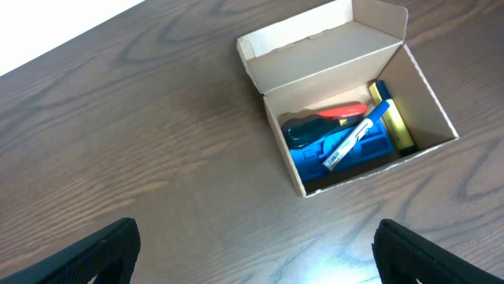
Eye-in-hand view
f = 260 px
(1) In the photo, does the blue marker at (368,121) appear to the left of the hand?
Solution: No.
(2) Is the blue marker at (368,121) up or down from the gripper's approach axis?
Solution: down
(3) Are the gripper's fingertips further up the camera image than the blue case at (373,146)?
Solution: No.
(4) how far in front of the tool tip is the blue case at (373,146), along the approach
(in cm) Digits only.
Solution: 26.0
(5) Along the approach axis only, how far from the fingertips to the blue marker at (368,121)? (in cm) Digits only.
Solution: 26.6
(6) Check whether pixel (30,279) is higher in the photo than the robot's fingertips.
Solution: No.
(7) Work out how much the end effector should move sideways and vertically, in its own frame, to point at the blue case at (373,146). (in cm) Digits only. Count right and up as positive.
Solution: +17.4, -9.6
